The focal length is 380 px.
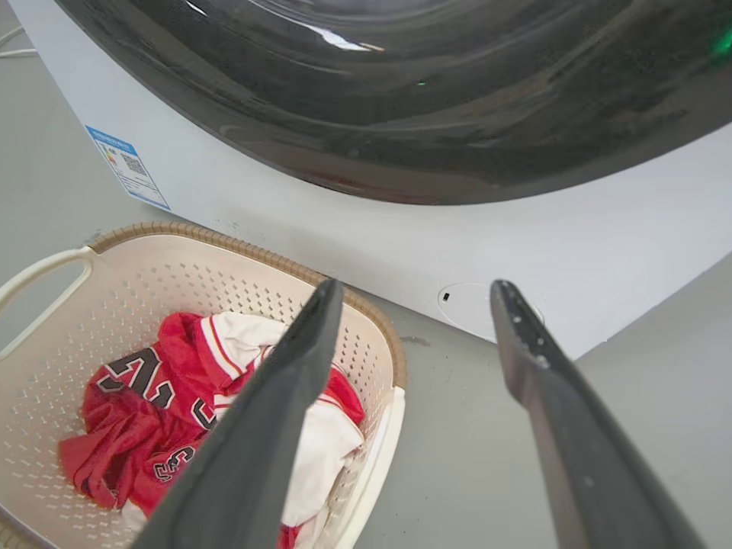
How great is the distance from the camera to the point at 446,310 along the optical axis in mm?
441

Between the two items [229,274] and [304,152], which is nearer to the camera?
[304,152]

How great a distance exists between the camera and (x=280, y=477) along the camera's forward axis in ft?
0.25

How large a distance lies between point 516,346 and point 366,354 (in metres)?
0.29

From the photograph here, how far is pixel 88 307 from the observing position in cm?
37.9

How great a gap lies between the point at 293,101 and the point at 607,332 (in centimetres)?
34.3

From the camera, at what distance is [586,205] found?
24.5 centimetres

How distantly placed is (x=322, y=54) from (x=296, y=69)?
21 millimetres

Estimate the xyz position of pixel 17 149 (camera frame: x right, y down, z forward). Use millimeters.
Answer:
(-580, -209, 663)

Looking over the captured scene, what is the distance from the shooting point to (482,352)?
478mm

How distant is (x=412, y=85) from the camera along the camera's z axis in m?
0.22

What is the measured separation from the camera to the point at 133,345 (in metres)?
0.43

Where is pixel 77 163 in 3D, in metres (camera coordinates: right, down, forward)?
(-0.466, -0.180, 0.647)

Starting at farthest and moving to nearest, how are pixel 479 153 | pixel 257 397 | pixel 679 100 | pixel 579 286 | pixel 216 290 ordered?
pixel 216 290 → pixel 579 286 → pixel 479 153 → pixel 679 100 → pixel 257 397

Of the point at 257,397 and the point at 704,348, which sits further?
the point at 704,348

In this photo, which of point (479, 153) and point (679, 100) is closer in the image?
point (679, 100)

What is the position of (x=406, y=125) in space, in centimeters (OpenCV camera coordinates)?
(2.5, -9.3, 23.1)

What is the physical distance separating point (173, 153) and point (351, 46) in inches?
10.97

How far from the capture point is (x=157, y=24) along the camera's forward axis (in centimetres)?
25.7

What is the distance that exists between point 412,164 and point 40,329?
1.139 ft

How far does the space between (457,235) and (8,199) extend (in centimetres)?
68.0

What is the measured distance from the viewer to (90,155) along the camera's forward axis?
0.66 metres

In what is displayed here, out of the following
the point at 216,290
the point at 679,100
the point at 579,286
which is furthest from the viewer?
the point at 216,290
